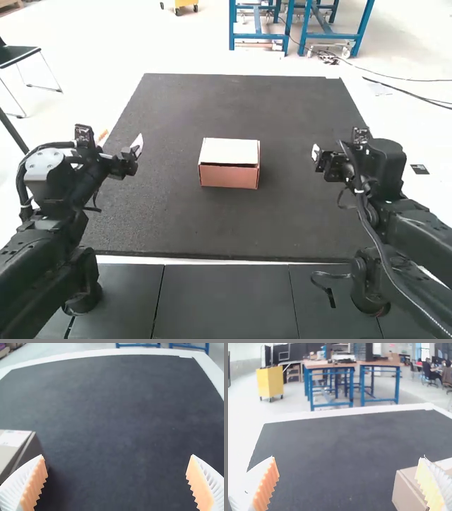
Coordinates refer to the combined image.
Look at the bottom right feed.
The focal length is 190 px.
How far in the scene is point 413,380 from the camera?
6784mm

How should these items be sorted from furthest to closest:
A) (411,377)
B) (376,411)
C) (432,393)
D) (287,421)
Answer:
1. (411,377)
2. (432,393)
3. (376,411)
4. (287,421)

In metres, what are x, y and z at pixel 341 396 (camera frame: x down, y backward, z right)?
(-0.761, -4.279, -0.153)

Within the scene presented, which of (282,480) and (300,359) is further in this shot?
(300,359)

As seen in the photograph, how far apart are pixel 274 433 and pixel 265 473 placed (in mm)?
711

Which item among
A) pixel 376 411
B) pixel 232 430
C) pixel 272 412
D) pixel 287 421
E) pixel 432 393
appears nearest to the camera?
pixel 287 421

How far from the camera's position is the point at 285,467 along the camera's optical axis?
1.736 feet

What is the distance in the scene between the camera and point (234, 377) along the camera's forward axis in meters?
5.33

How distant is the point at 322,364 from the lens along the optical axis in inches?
107.34

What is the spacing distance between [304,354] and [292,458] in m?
6.37

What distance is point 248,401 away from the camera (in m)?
4.37

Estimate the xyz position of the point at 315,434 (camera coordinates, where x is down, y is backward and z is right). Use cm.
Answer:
(1.7, -75.2, -13.0)

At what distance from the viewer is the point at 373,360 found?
3.31 metres

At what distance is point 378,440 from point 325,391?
3.83 metres

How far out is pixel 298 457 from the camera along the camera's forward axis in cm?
58.6

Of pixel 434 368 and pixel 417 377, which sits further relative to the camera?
pixel 417 377

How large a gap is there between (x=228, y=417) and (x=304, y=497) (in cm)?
372.7

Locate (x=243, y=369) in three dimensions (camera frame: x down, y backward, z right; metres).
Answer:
(-2.214, -5.635, -3.783)

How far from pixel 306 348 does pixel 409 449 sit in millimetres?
6378

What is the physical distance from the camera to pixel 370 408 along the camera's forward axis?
1.08 metres

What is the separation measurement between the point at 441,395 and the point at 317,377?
365.3 centimetres

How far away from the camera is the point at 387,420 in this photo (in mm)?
911

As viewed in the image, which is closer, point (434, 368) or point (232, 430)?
point (232, 430)
